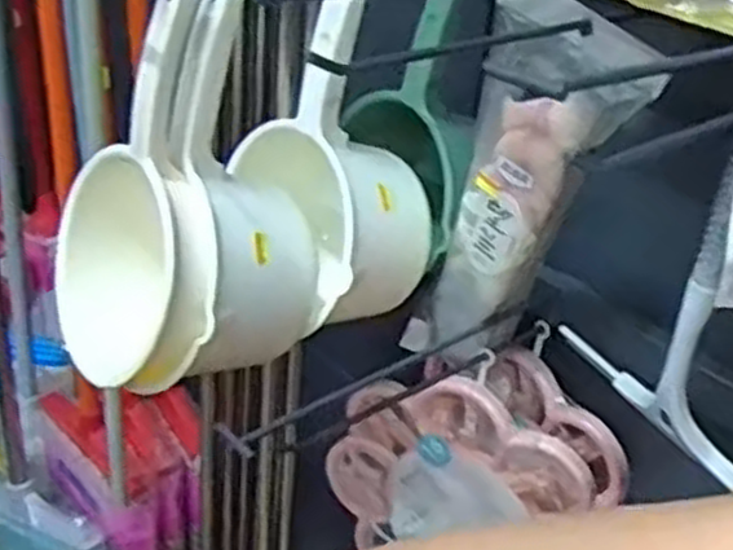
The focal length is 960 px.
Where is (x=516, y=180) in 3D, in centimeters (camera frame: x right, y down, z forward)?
(10.4, -6.6, 66.3)

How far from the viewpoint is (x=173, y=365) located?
627mm

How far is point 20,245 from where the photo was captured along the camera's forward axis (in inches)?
60.49

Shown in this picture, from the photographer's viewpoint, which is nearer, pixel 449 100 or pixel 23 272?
pixel 449 100

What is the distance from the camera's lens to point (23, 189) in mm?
1535

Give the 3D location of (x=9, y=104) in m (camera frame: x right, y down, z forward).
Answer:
(-0.514, -0.247, 1.414)

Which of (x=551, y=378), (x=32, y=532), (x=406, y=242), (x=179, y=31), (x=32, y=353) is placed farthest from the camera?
(x=32, y=353)

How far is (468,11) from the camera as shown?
2.473ft

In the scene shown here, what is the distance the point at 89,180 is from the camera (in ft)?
2.163

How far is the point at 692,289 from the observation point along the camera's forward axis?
0.534m

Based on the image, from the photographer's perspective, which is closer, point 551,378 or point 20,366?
point 551,378

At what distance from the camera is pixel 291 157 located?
763 mm

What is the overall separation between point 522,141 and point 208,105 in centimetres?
21.2

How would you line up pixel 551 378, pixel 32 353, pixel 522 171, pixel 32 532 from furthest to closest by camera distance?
1. pixel 32 353
2. pixel 32 532
3. pixel 551 378
4. pixel 522 171

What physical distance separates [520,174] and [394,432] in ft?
1.078

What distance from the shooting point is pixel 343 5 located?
2.141ft

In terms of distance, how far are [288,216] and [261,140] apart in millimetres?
94

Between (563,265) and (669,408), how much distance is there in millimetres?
227

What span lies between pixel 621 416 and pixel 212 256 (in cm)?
39.0

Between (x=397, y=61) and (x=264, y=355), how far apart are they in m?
0.252

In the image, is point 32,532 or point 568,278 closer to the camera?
point 568,278

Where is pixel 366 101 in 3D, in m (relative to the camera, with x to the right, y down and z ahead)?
(0.000, -0.143, 0.789)

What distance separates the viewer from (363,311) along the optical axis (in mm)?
769
